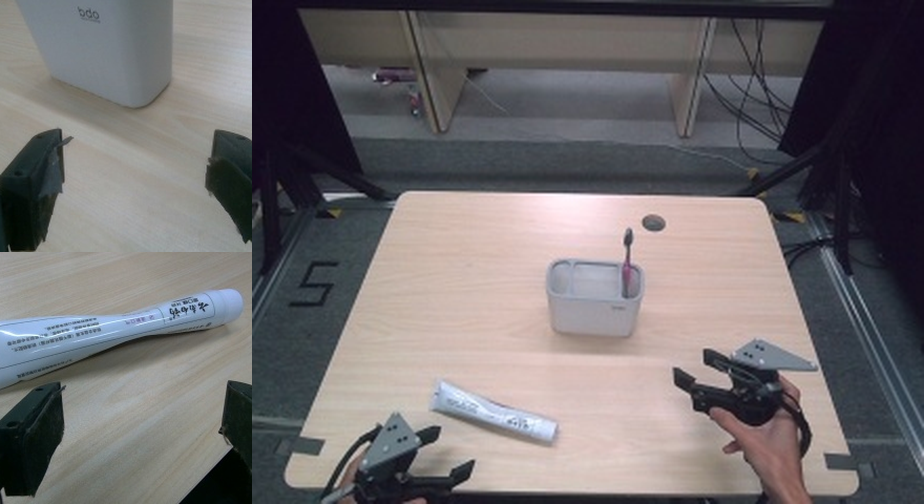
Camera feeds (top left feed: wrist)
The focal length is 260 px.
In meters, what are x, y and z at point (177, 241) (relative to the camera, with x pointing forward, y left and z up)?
(0.168, -0.033, -0.075)

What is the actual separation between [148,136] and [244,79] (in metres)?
0.116

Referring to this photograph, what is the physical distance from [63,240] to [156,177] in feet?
0.266

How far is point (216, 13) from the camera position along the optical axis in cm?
36.2

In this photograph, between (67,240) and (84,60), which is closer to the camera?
(67,240)

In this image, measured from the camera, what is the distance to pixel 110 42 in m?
0.201

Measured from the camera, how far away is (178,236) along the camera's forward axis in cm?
17.0

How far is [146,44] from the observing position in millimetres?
207

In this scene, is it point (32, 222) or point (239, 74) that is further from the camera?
point (239, 74)

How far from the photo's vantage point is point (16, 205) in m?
0.068

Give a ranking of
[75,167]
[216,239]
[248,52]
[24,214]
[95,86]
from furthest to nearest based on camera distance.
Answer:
[248,52] > [95,86] > [75,167] > [216,239] > [24,214]

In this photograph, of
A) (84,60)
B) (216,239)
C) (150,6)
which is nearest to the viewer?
(216,239)

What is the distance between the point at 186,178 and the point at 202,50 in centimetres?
17.2

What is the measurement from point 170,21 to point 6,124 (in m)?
0.190

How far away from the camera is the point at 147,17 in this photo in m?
0.192

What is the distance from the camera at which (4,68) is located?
34.4cm

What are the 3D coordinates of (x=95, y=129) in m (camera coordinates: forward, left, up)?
(0.245, 0.028, -0.003)

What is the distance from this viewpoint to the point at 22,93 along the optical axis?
299 millimetres

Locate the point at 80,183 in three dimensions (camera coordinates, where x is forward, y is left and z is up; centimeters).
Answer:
(20.7, 3.7, -4.6)

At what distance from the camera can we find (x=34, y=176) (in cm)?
6.9

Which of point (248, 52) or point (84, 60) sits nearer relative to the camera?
point (84, 60)

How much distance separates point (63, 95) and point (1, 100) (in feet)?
0.252

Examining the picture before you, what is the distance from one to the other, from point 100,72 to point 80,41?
0.106 feet
